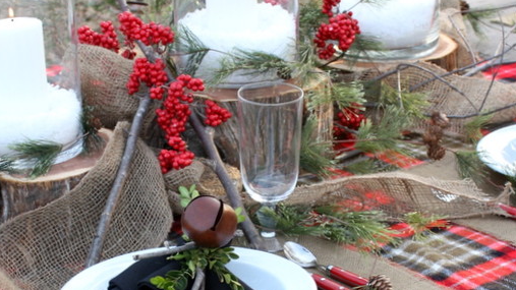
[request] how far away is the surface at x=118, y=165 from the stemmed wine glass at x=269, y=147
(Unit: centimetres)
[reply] 20 cm.
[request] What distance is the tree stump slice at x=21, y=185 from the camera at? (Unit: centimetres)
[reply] 188 cm.
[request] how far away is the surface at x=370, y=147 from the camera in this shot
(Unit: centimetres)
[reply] 207 cm.
